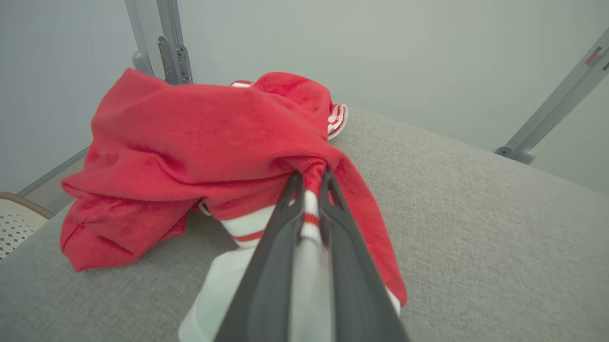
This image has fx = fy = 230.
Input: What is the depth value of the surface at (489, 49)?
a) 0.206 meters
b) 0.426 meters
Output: b
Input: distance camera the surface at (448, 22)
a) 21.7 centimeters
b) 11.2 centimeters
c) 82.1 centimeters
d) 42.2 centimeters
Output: d
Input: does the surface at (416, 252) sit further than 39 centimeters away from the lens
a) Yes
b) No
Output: b
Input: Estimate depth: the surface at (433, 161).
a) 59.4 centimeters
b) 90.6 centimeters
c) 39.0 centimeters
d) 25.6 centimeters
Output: d
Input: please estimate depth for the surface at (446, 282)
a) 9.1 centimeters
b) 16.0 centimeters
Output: b
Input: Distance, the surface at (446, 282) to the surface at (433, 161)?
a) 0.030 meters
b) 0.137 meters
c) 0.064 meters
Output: b
